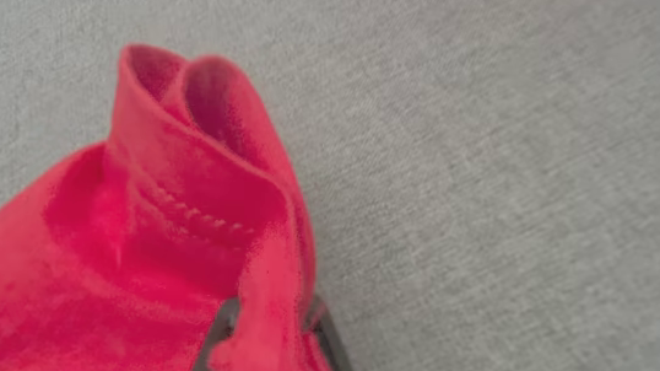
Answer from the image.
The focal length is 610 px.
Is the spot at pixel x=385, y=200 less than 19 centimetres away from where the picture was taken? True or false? true
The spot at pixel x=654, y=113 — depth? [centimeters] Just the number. 12.5
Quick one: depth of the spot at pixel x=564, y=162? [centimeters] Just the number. 12.3
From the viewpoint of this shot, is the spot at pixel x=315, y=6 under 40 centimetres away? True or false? true
